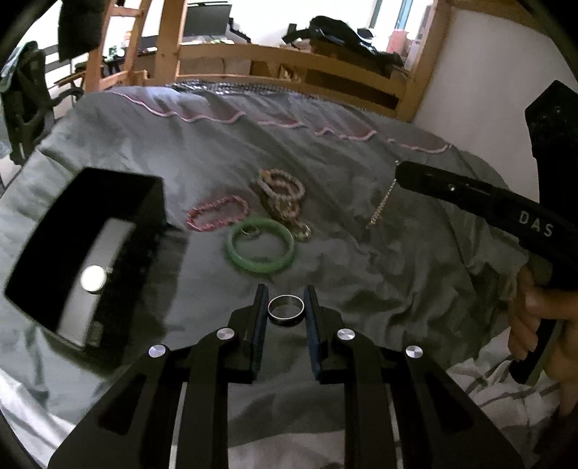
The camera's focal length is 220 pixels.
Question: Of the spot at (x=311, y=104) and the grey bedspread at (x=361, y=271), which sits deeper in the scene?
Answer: the spot at (x=311, y=104)

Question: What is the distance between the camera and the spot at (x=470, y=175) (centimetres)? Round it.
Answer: 42 cm

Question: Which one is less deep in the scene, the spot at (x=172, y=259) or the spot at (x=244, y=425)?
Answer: the spot at (x=244, y=425)

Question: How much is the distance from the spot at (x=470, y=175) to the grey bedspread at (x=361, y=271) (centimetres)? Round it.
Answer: 49 cm

